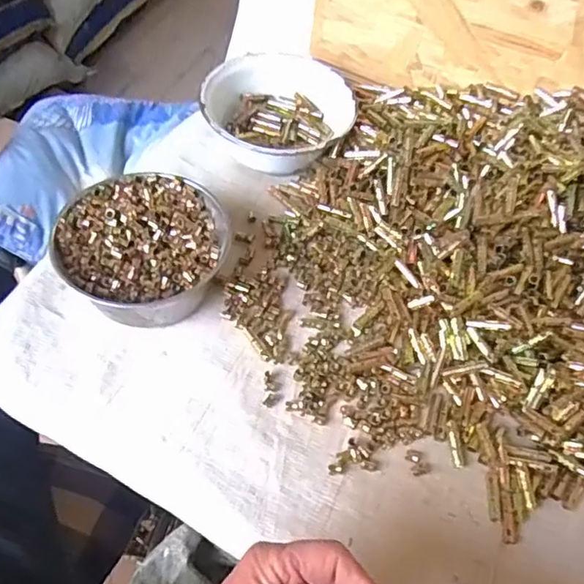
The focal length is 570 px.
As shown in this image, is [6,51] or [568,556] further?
[6,51]

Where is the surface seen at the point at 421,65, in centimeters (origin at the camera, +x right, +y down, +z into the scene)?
(16.0, -28.0, 70.5)

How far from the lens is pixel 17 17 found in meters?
1.47

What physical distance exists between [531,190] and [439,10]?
9.05 inches

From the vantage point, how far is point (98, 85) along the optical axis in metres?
1.77

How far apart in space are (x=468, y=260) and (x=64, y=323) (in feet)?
1.32

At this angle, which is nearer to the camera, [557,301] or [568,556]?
[568,556]

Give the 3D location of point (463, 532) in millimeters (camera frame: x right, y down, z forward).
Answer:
(136, 190, 446)

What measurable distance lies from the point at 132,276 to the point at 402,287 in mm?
263

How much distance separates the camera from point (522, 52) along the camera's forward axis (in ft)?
2.07

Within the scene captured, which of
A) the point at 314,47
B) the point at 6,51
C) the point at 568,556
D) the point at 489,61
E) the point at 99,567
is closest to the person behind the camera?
the point at 568,556

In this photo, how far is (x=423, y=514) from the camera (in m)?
0.45

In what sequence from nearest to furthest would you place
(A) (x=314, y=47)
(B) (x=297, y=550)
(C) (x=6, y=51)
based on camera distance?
(B) (x=297, y=550)
(A) (x=314, y=47)
(C) (x=6, y=51)

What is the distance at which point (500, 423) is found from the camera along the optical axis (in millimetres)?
507

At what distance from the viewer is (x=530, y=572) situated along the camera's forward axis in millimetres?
427

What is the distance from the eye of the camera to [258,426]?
48.4 centimetres

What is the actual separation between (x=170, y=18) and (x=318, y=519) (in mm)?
1909

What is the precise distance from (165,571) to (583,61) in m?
0.66

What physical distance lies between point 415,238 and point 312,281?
0.12 metres

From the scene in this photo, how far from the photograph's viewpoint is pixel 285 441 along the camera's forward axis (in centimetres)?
47.7

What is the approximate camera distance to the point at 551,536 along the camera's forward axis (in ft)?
1.46

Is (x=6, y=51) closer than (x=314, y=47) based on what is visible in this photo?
No

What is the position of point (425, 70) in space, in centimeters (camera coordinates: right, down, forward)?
(16.5, -27.4, 70.6)
